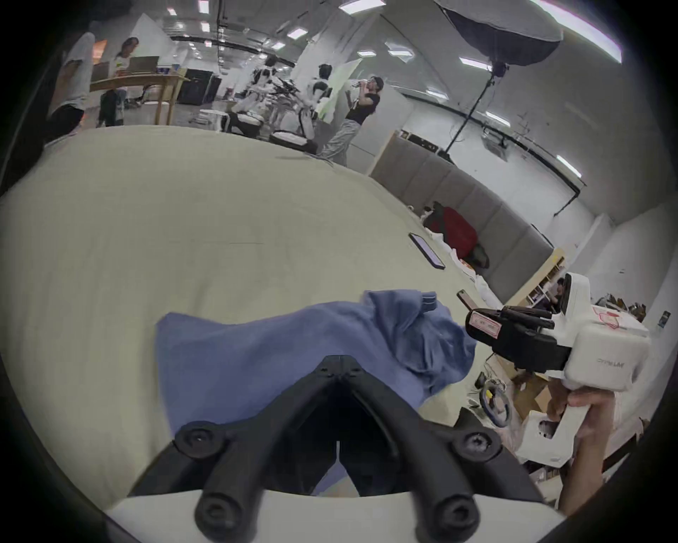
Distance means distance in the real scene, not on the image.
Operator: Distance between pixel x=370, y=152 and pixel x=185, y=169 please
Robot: Around 333.2 centimetres, point to point.
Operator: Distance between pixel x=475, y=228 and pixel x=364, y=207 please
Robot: Around 56.5 centimetres, point to point.
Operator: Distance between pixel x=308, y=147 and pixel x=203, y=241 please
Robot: Around 286.0 centimetres, point to point.
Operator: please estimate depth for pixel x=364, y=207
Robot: 62.9 centimetres from the camera.
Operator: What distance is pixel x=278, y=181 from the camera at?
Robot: It's 47.0 centimetres away.
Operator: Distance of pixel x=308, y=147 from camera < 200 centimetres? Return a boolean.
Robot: false
